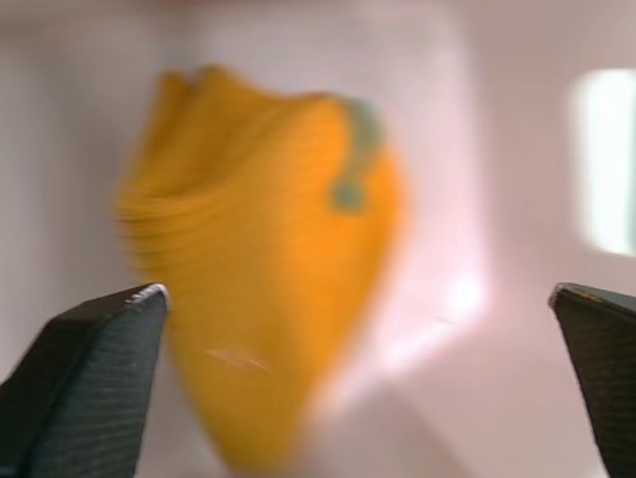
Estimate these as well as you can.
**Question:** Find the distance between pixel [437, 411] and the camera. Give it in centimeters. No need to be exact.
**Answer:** 20 cm

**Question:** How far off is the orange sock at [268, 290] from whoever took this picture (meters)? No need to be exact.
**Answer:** 0.15 m

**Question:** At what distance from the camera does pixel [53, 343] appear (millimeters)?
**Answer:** 69 mm

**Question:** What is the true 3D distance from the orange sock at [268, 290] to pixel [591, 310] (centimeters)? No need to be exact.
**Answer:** 9 cm

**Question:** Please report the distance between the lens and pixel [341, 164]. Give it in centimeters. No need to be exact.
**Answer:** 17 cm

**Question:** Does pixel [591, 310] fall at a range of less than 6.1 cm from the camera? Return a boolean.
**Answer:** false

